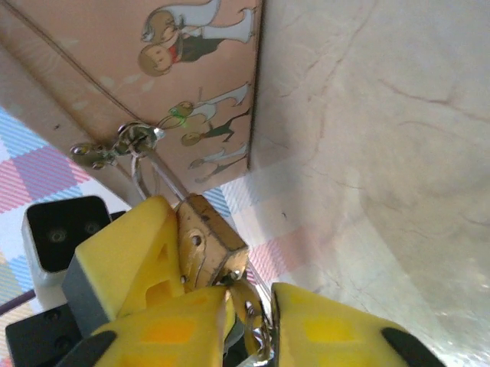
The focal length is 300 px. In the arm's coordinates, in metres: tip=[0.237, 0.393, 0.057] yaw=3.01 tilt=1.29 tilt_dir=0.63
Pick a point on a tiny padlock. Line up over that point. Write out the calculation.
Tiny padlock: at (206, 229)
Where the gripper would land: (365, 246)
Offset right in the picture ~ -0.022 m
Offset up in the picture ~ 0.012 m
Picture right, in the arm's axes = (cos(yaw), sin(yaw)) = (cos(3.01), sin(3.01)) = (-0.991, 0.131)
Picture up, in the arm's axes = (-sin(yaw), cos(yaw)) = (-0.131, -0.991)
Move = offset right * picture right + offset up * picture up = -0.022 * (-0.991, 0.131) + 0.012 * (-0.131, -0.991) = (0.020, -0.015) m
Target = tip + move = (0.237, 0.393) + (0.020, -0.015) = (0.257, 0.378) m
Distance to move = sqrt(0.020**2 + (-0.015)**2) = 0.025 m
Already lined up (within 0.02 m)? 0.025 >= 0.02, so no
